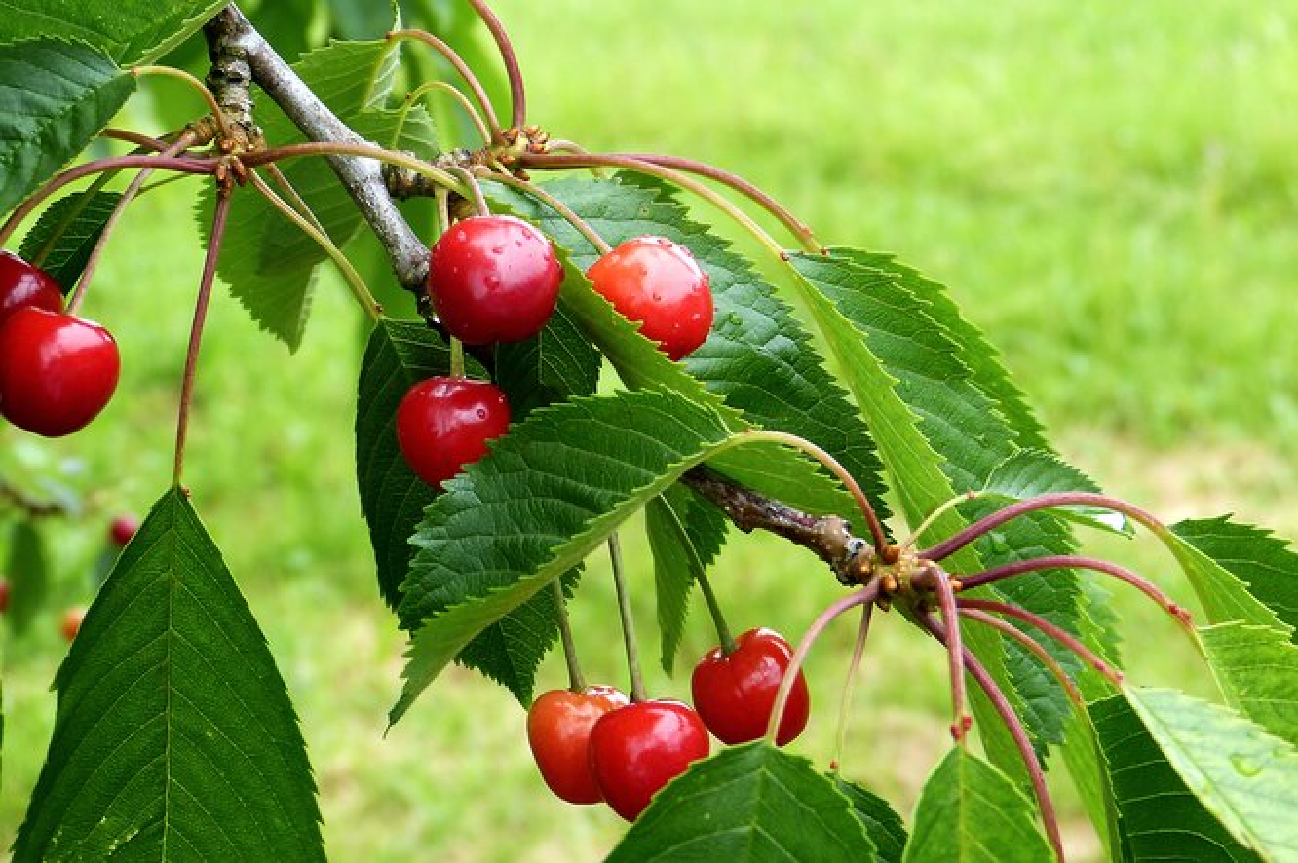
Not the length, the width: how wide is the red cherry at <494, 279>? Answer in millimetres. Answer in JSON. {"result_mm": 20}
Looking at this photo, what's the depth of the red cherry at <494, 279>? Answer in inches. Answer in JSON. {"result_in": 15.4}
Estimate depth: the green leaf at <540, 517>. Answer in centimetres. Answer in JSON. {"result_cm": 38.6}
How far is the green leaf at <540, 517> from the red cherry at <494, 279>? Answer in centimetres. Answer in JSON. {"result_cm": 3.7}
